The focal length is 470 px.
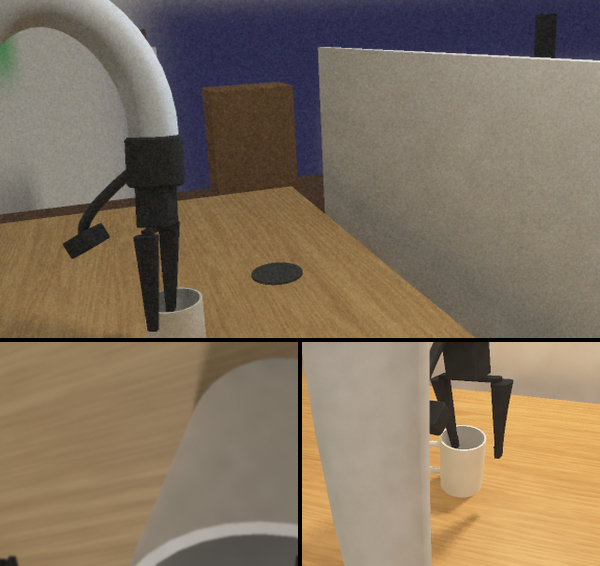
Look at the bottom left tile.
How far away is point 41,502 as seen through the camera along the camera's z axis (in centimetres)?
24.1

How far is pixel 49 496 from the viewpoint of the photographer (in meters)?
0.238

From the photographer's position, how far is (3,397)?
0.708 ft

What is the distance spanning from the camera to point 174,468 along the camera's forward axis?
140 mm

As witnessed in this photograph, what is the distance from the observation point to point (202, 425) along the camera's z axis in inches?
5.88
